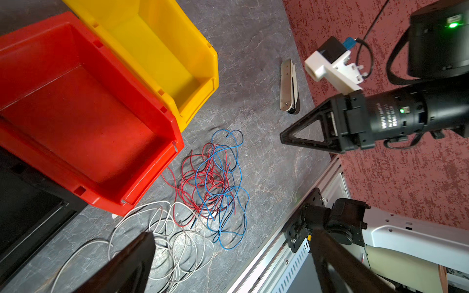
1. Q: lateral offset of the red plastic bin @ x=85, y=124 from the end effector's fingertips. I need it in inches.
left 7.7
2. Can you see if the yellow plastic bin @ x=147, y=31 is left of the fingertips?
yes
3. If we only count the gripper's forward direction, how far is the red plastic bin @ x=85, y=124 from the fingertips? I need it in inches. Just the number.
5.7
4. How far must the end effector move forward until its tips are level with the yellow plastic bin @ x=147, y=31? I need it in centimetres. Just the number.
27.4
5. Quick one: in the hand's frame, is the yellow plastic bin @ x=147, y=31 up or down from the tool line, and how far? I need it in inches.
up 4.9
